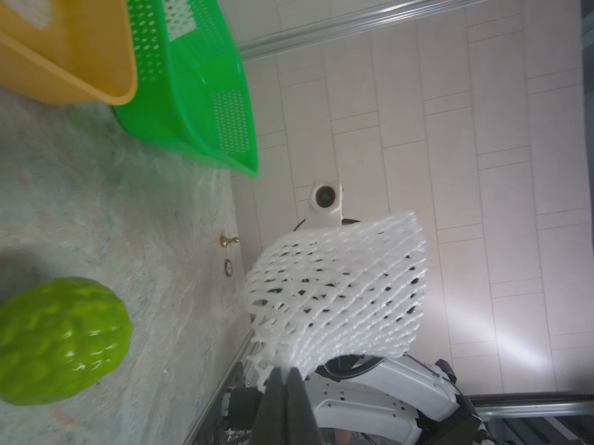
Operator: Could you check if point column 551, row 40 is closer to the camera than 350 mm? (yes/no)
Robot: No
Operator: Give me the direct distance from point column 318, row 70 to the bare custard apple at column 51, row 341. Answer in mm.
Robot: Between point column 318, row 70 and the bare custard apple at column 51, row 341, the distance is 743 mm.
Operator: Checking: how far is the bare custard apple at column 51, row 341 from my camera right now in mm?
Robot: Looking through the camera, the bare custard apple at column 51, row 341 is about 130 mm away.
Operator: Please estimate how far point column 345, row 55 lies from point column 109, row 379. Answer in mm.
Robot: As the crow flies, point column 345, row 55 to point column 109, row 379 is 781 mm.
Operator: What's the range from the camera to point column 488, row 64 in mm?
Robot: The distance from the camera to point column 488, row 64 is 650 mm.
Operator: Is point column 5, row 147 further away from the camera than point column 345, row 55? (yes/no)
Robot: No
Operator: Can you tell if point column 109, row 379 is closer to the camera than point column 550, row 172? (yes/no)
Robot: Yes
